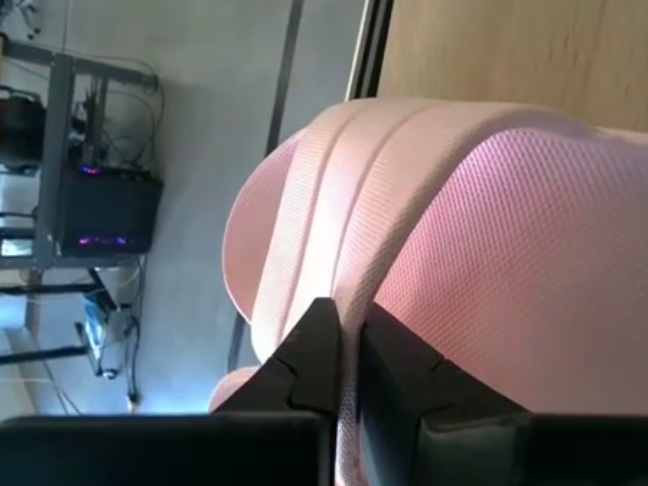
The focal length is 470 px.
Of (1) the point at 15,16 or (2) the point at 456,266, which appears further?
(1) the point at 15,16

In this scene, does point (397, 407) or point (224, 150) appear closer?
point (397, 407)

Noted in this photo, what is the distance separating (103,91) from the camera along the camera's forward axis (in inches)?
117.44

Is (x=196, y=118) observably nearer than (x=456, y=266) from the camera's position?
No

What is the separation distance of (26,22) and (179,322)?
371.8 centimetres

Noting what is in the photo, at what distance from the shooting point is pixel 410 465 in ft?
0.21

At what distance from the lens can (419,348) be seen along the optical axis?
79mm

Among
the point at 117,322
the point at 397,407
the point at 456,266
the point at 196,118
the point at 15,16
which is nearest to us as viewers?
the point at 397,407

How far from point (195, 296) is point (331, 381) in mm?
2628

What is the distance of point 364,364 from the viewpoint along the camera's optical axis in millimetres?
86

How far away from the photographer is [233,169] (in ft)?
7.69

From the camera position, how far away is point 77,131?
2.95m

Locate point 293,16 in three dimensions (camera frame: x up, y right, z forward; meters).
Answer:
(0.985, -0.133, 2.018)

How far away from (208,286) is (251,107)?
37.53 inches

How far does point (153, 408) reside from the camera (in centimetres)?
296.1

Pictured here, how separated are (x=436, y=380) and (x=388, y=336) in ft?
0.06

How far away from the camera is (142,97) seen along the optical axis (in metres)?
3.09

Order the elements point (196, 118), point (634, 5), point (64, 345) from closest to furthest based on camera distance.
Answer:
point (634, 5), point (196, 118), point (64, 345)

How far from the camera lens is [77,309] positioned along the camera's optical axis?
3581 mm

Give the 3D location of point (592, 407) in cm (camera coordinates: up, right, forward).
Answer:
(-4.4, 7.2, 12.6)

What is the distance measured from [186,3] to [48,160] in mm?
1236

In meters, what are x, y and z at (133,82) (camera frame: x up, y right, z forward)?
(1.037, -1.233, 2.970)

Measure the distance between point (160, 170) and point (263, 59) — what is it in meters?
1.16
